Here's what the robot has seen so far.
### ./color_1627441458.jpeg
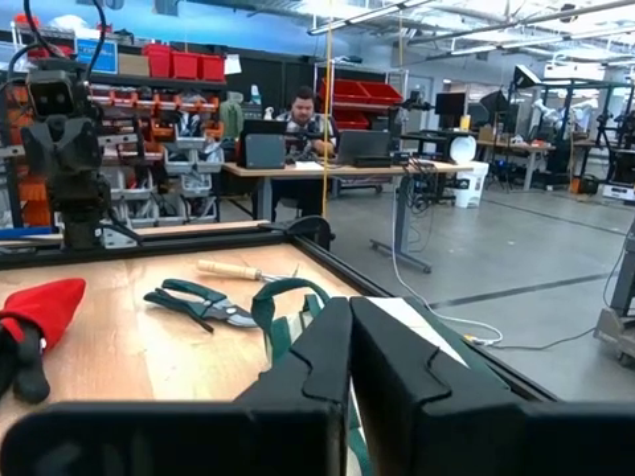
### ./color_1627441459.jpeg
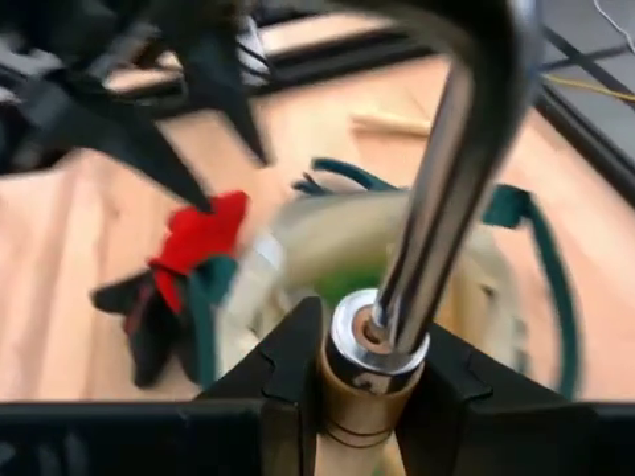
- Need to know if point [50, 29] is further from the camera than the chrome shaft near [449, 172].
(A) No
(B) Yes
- B
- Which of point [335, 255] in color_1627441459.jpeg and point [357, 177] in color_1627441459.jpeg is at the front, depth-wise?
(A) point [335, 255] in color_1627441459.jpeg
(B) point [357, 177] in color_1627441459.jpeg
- A
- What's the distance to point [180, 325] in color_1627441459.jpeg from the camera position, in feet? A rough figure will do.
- 1 ft
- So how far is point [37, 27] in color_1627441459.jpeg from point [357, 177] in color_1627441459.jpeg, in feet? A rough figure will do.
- 1 ft
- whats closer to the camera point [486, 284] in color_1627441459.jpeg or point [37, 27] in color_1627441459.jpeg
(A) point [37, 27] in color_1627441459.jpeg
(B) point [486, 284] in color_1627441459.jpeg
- A
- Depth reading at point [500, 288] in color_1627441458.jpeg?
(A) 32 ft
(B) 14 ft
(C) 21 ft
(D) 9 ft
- D
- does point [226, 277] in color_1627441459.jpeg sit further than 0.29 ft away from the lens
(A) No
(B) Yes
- B
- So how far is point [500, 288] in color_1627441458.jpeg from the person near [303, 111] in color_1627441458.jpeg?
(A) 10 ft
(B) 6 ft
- B
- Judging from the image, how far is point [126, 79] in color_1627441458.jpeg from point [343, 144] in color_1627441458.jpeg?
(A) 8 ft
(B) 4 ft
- B
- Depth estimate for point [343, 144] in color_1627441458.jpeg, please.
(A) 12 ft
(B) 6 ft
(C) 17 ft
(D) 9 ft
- D
